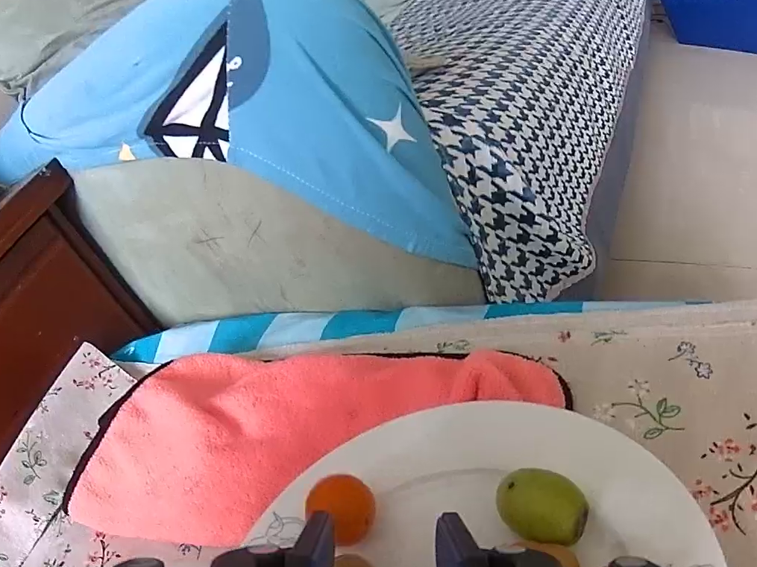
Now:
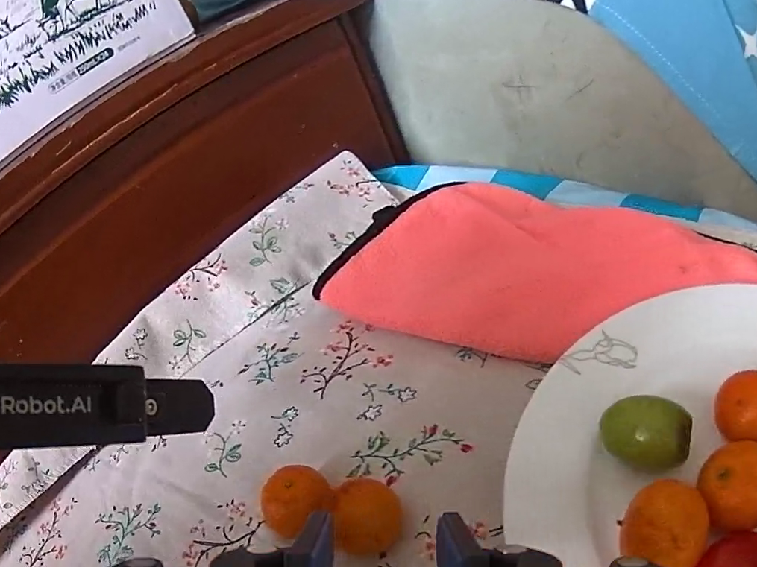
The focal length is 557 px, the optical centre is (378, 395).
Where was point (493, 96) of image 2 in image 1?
[191, 254]
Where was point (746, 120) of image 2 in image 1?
[412, 212]
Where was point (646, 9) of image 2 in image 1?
[275, 138]
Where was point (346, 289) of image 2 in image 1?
[84, 504]
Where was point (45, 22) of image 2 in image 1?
out of view
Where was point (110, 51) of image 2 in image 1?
out of view
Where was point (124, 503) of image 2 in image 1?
out of view
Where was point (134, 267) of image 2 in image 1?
out of view
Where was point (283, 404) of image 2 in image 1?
out of view
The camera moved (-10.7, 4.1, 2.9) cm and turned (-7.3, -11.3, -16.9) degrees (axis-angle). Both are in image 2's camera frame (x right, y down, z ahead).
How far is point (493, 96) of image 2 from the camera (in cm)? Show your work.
Same point in image 1: (191, 254)
Lens distortion: too large to triangulate
Depth ≈ 36.9 cm
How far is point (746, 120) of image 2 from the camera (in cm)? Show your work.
Same point in image 1: (412, 212)
Lens distortion: too large to triangulate
Depth ≈ 24.3 cm
